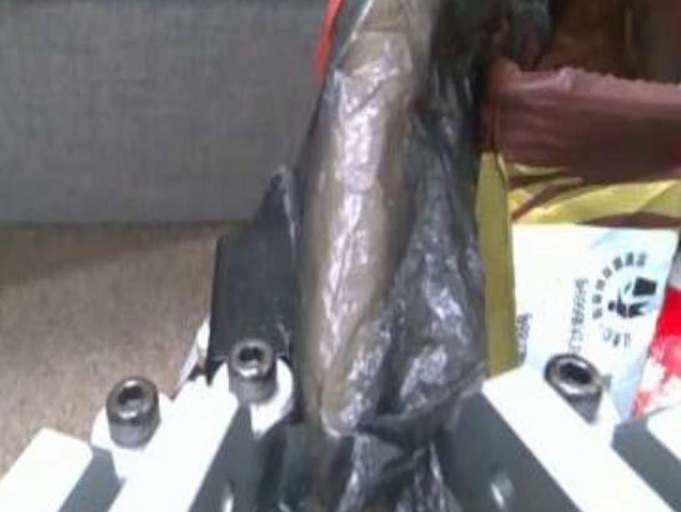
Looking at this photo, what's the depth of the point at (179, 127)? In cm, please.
About 45.7 cm.
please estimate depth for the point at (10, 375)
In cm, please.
About 43.3 cm.
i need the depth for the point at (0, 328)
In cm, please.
About 44.5 cm.
